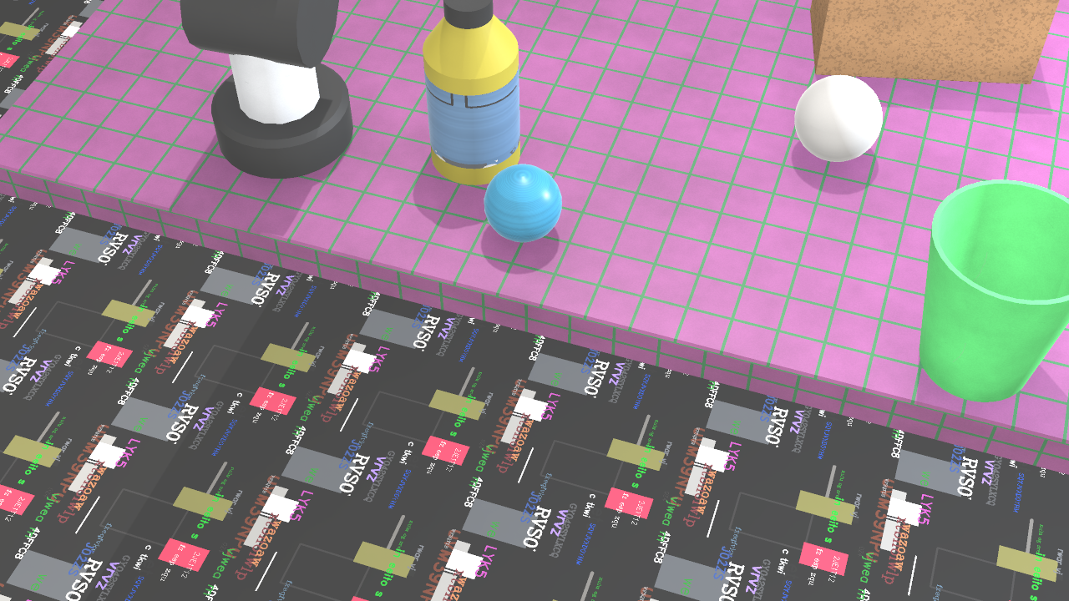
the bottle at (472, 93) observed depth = 866 mm
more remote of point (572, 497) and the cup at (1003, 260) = point (572, 497)
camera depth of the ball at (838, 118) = 897 mm
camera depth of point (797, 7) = 1047 mm
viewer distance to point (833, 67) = 990 mm
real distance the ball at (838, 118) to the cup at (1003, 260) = 147 mm
